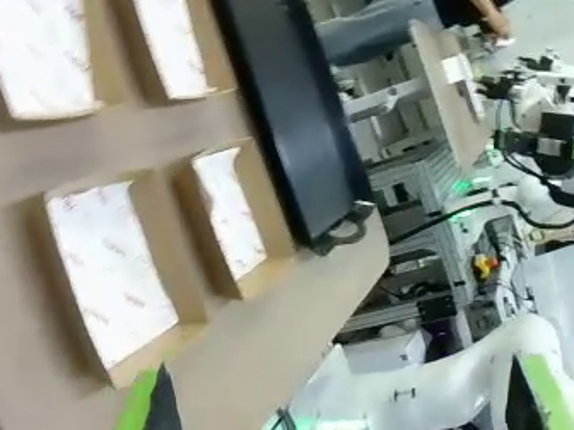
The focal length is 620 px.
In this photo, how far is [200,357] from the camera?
1.756 feet

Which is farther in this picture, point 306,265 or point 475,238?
point 475,238

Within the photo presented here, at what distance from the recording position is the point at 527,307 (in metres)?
2.583

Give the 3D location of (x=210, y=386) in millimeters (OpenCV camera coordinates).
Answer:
(-69, 153, 536)

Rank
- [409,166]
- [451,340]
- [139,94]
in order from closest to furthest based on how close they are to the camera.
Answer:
[139,94]
[409,166]
[451,340]

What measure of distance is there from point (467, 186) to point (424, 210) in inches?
19.96

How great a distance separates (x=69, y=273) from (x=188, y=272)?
139mm

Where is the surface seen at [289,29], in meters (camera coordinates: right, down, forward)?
(0.001, -0.281, 0.914)

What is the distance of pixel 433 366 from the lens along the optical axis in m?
0.947

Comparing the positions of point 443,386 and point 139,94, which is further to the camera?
point 443,386

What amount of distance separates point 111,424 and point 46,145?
0.685 ft

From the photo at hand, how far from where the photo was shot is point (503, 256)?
9.052 feet

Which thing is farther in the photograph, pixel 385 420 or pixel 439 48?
pixel 439 48

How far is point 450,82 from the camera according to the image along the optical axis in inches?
91.38

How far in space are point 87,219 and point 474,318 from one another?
2446 mm

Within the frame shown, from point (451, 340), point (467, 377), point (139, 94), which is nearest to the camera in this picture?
point (139, 94)

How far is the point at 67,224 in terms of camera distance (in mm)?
439

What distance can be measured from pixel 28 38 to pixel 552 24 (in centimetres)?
417.8

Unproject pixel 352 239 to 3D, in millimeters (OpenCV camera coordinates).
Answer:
(90, 34, 846)

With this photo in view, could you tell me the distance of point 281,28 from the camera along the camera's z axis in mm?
889

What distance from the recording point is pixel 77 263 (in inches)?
17.32

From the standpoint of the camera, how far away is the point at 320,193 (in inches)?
33.25

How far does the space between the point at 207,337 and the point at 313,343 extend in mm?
207
